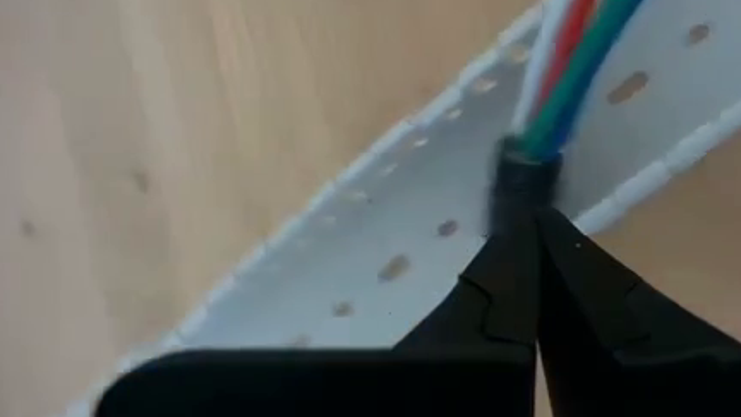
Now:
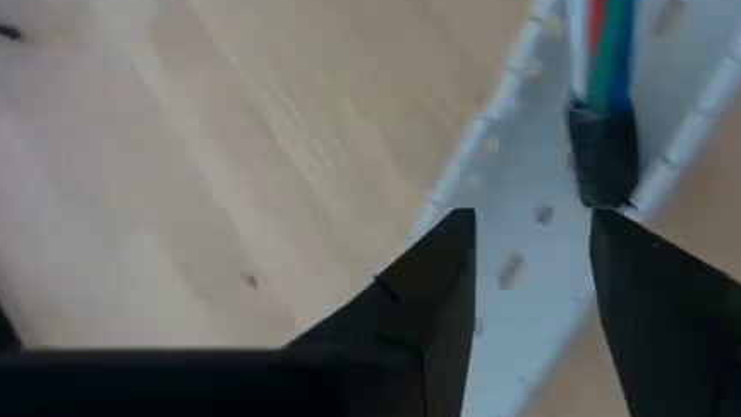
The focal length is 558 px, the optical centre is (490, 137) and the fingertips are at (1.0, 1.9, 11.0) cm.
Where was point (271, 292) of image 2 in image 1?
[159, 201]
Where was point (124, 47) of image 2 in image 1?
out of view
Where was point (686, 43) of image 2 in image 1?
[638, 119]
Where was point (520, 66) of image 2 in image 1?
[466, 83]
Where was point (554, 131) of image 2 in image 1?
[480, 158]
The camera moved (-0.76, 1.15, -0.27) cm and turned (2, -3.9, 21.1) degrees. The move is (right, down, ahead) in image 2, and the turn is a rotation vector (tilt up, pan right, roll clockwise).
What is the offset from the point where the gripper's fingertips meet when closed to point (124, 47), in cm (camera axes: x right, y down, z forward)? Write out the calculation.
Same point in image 1: out of view, so can't triangulate
Estimated depth ~ 25.4 cm
Right of the camera ~ -16.9 cm
Down from the camera ~ -4.1 cm
From the fingertips = (right, down, depth) - fingertips = (-16.9, -4.1, 25.4) - (1.0, 1.9, 11.0) = (-17.9, -6.0, 14.4) cm
If I closed now, would that point be between the fingertips? no
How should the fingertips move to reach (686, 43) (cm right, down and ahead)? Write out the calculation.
Same point in image 1: (638, 119)
Lens distortion: small
Corrected for the turn = (638, 119) rotated by (-2, 3.9, -21.1) degrees = (665, 78)
Disparity in y = 78 - 43 = 35 px
Pixels from centre = 78 - 137 = -59 px
Depth = (focal length * move down - pixels from centre * move ahead) / disparity = (558 * 1.15 - (-59) * (-0.27)) / 35 = (641.7 - 15.93) / 35 = 625.77 / 35 = 17.9 cm
Right of the camera = (x - centre x) * depth / focal length = (686 - 490) * 17.9 / 558 = 6.3 cm
Down from the camera = (y - centre y) * depth / focal length = (43 - 137) * 17.9 / 558 = -3.0 cm
From the fingertips = (right, down, depth) - fingertips = (6.3, -3.0, 17.9) - (1.0, 1.9, 11.0) = (5.3, -4.9, 6.9) cm
If I closed now, would that point be between the fingertips? no
